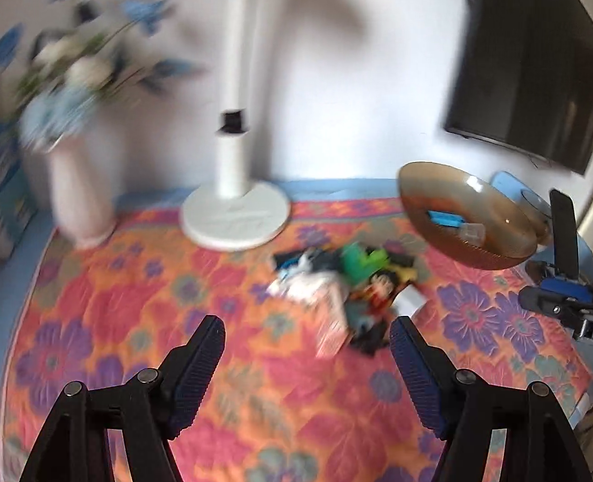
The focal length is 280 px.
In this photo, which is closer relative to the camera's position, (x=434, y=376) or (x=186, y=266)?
(x=434, y=376)

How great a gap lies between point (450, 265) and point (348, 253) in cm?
18.1

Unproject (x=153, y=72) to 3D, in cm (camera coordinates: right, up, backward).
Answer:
(-19.9, 23.3, -30.0)

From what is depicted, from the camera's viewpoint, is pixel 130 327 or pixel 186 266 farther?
pixel 186 266

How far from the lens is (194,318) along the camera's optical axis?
0.265m

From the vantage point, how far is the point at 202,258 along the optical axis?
329 millimetres

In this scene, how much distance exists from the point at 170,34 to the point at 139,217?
0.279m

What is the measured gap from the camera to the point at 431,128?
1.675ft

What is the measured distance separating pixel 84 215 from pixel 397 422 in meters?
0.418

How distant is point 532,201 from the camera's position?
1.439 ft

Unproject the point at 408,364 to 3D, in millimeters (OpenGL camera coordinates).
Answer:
(40, -44, -88)

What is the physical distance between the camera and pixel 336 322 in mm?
228

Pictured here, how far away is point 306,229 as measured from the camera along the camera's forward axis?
0.394 metres

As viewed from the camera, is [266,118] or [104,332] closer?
[104,332]

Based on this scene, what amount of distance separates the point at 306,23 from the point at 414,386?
460 millimetres

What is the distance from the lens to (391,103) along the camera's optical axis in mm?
459

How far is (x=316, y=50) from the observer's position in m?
0.369
